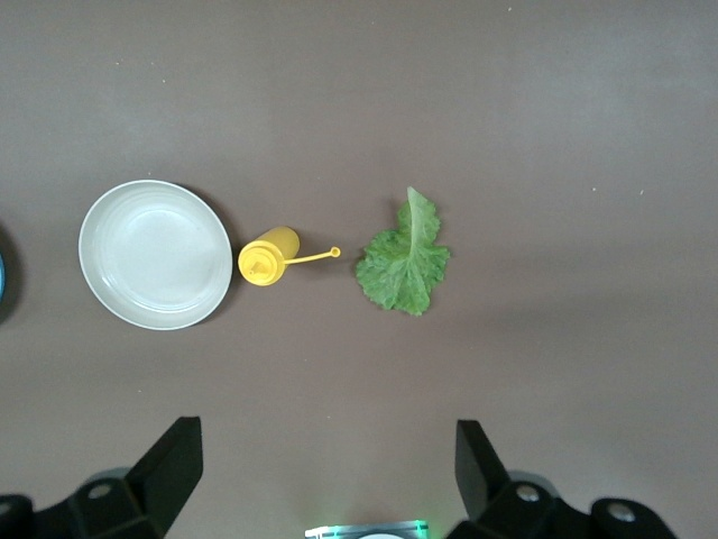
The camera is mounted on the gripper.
**Say the depth of point [634, 304].**
0.614 m

**Please determine how far apart point [223, 475] and point [634, 304] are.**
0.658 m

**What is the depth separation between point [563, 191] and point [223, 475], the farther of the two?**
0.087 m

